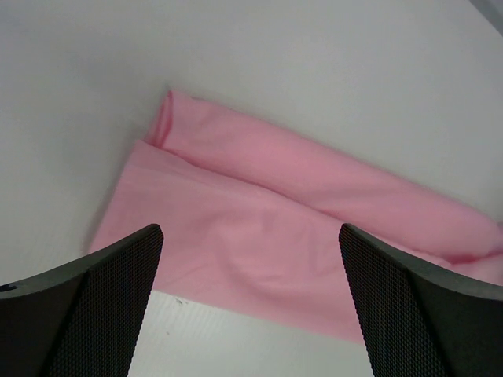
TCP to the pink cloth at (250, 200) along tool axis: 0.101 m
